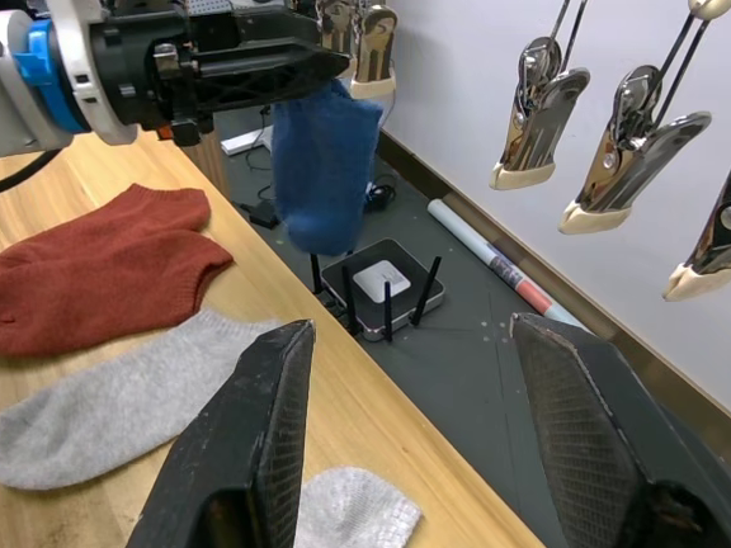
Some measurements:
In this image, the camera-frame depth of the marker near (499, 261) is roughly 1237mm.
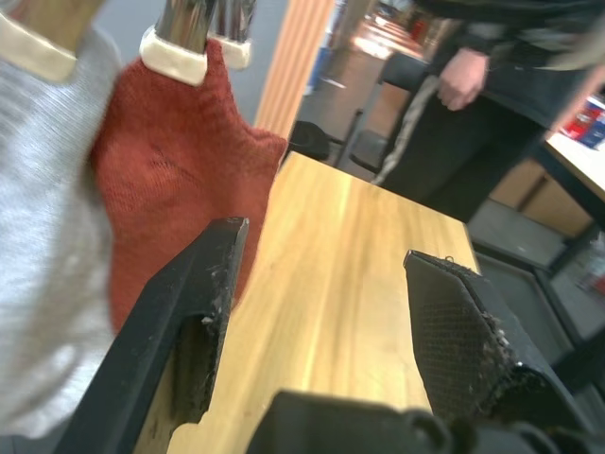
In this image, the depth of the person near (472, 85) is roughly 762mm.
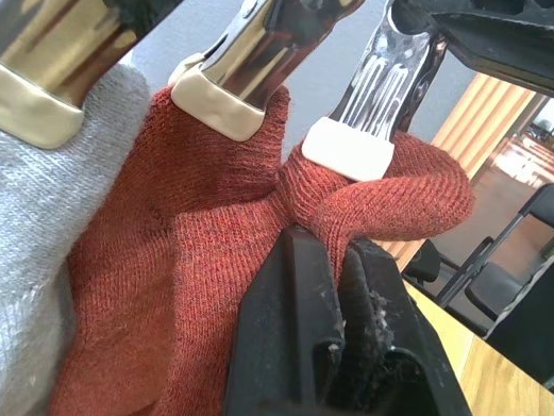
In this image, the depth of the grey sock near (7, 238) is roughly 75mm.
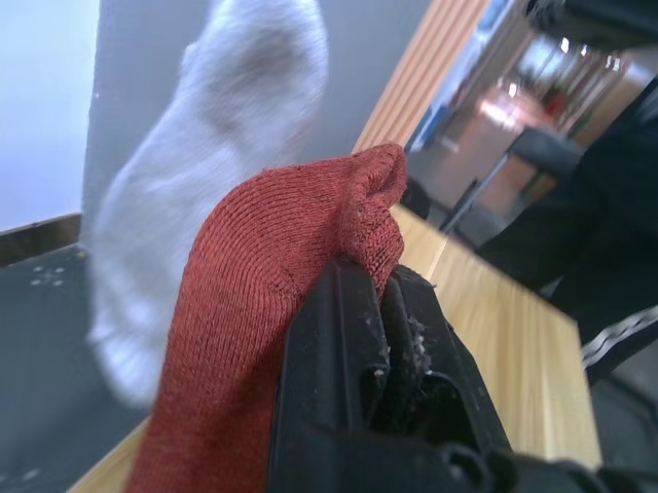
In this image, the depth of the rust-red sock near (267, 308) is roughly 87mm.
